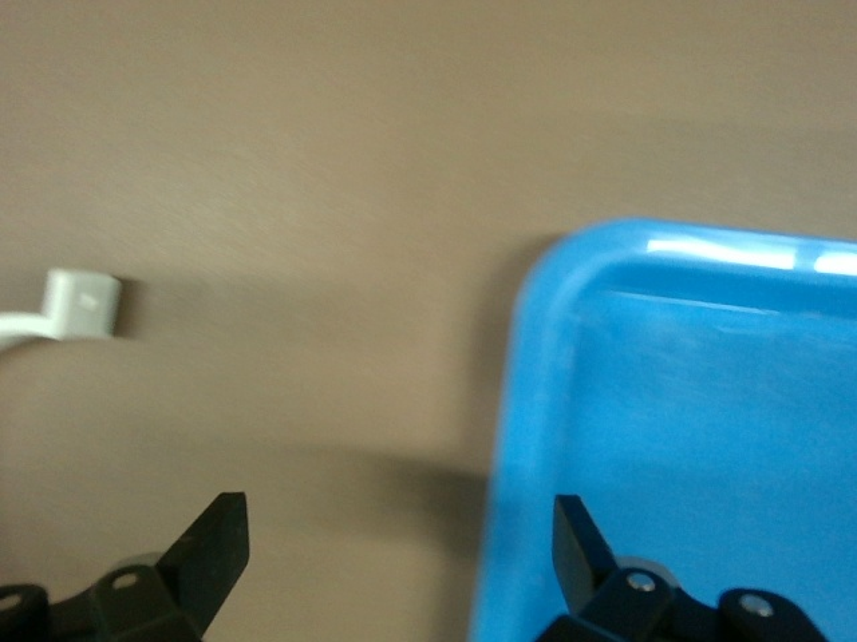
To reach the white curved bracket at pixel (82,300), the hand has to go left.
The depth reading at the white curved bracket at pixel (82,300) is eight inches.
